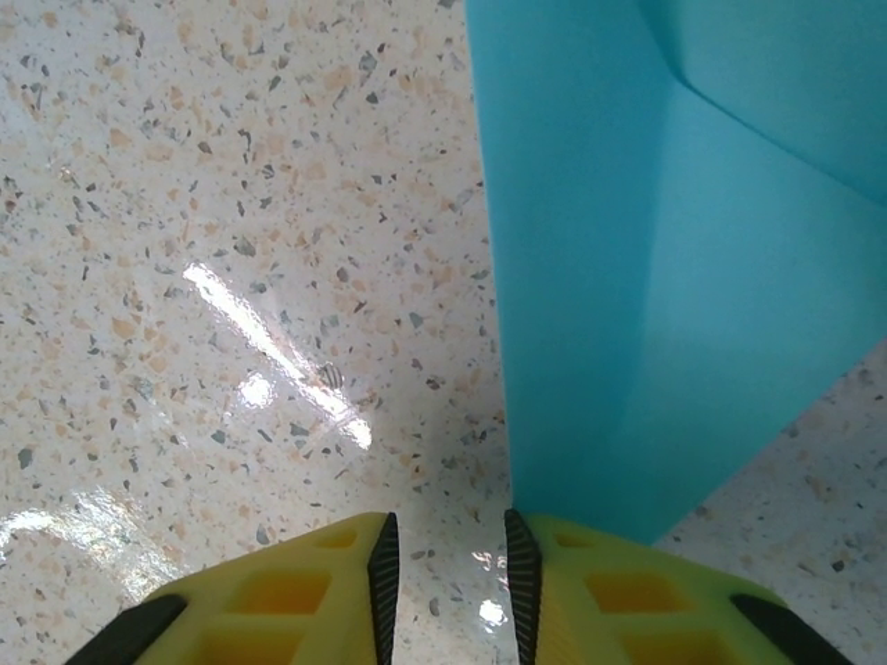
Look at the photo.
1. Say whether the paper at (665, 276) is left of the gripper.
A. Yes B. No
B
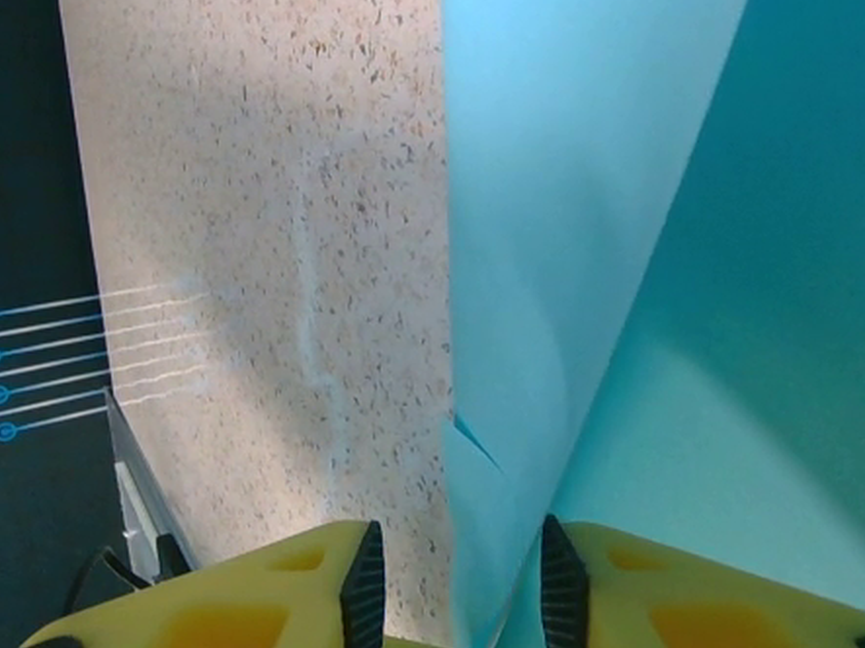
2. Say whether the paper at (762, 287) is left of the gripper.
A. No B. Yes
A
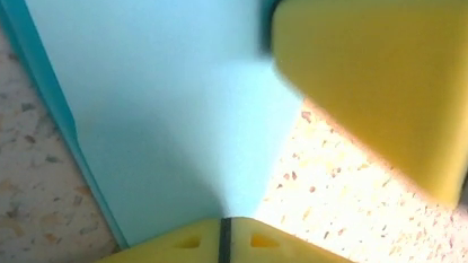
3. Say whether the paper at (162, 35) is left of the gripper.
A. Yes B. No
A
